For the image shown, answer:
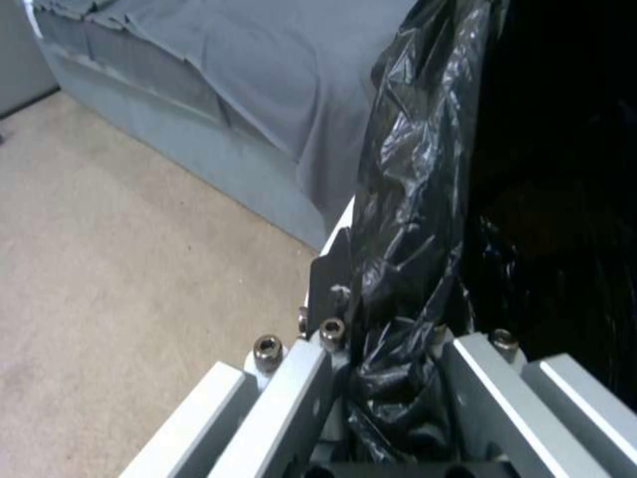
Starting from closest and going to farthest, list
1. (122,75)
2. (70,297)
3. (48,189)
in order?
(70,297) → (122,75) → (48,189)

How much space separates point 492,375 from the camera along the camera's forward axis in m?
0.083

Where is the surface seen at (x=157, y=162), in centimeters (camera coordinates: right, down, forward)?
(-45.4, -17.3, 90.8)

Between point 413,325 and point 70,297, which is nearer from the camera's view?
point 413,325

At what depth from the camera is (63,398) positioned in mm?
530

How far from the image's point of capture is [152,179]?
86.4cm

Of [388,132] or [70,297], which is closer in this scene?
[388,132]

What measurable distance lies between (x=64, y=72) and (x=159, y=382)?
111.3cm

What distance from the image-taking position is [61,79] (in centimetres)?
124.7

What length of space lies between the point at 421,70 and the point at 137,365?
1.934 feet

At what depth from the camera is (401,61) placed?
11.9 centimetres

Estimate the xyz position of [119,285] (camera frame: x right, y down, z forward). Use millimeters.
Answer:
(-408, 63, 660)

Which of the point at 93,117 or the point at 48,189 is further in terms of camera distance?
the point at 93,117

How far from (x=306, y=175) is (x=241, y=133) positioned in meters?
0.173

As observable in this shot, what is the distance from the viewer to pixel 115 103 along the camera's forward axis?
38.04 inches

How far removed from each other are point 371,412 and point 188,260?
0.644m

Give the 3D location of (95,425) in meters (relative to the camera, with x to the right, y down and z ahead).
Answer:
(-0.344, 0.209, 0.495)

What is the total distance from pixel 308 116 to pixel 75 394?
50.9cm

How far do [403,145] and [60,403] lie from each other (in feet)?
2.141

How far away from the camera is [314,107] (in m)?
0.457

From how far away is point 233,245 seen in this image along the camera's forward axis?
68.4 cm

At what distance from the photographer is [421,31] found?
0.382 feet

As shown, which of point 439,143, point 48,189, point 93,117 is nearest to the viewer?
point 439,143
